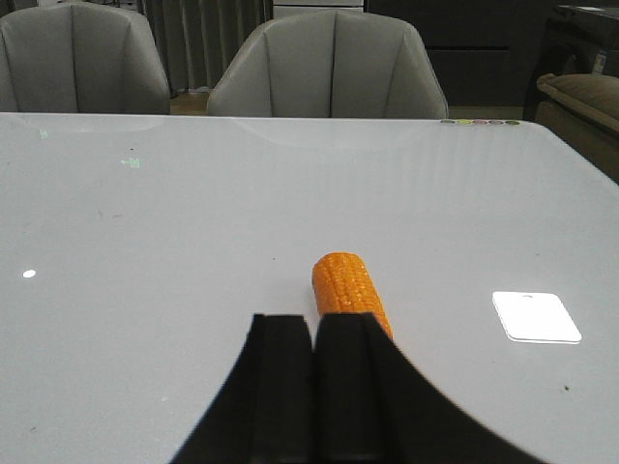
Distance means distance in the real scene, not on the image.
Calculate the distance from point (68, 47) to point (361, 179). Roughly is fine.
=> 86 centimetres or so.
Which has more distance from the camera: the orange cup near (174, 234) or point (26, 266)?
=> I can't find the orange cup in this picture.
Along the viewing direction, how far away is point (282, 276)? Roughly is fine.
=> Estimated at 44 centimetres.
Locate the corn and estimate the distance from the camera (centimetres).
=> (348, 284), 35 centimetres
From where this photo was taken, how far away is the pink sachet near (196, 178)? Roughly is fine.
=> This image doesn't seem to have a pink sachet in it.
